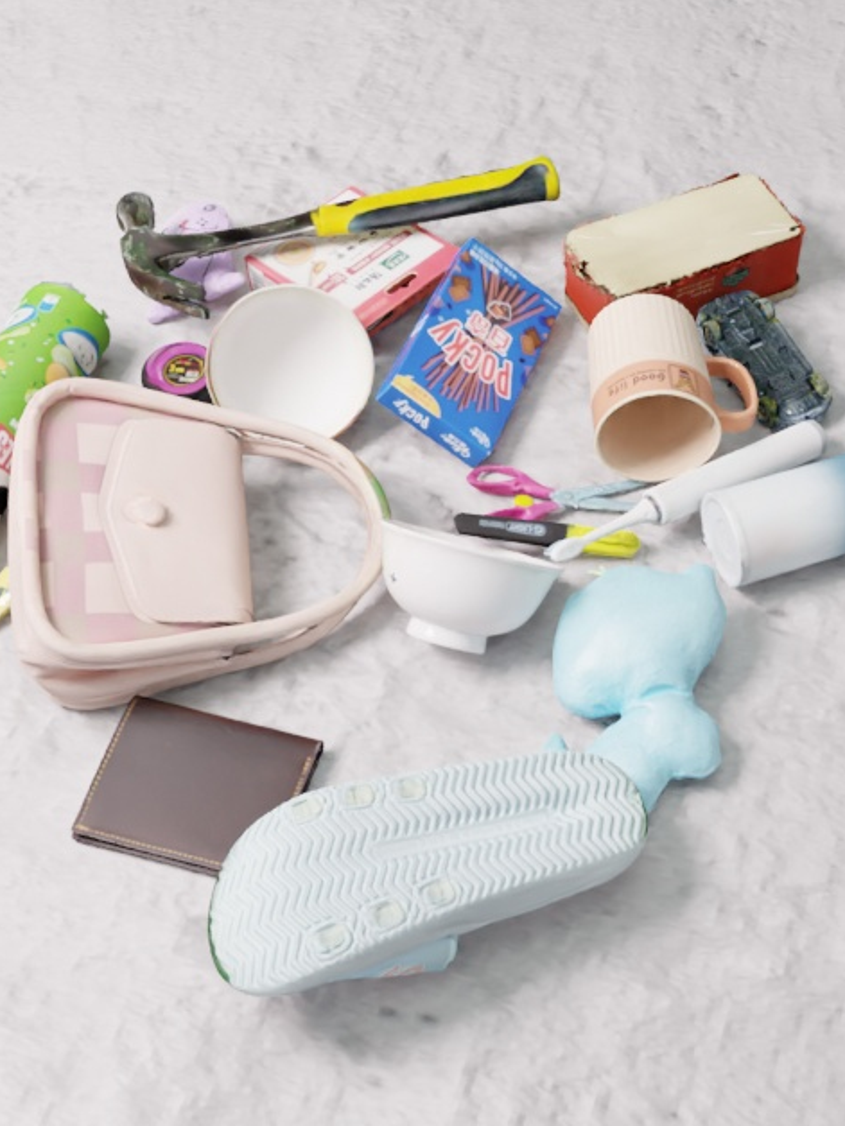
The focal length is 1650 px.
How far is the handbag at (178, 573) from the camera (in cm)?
103.2
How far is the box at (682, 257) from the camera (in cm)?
121.1
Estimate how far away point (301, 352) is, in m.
1.107
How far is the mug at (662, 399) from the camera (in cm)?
112.1
